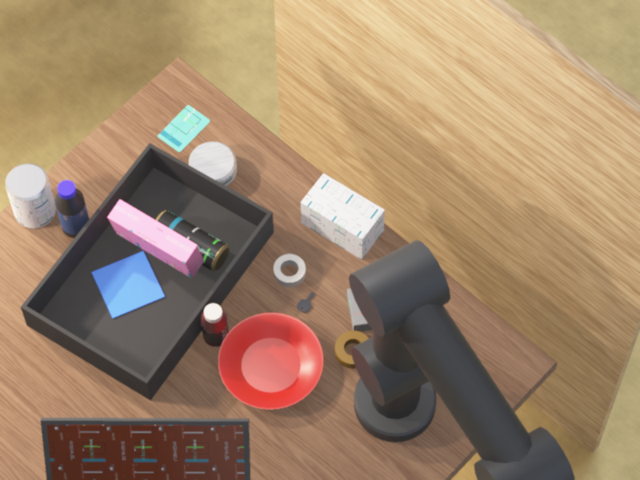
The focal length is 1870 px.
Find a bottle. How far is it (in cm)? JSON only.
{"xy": [70, 208], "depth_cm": 321.4}
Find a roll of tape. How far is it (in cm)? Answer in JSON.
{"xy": [291, 279], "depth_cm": 324.4}
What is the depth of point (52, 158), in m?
4.438
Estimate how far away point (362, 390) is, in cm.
313.0
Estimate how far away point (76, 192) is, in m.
3.211
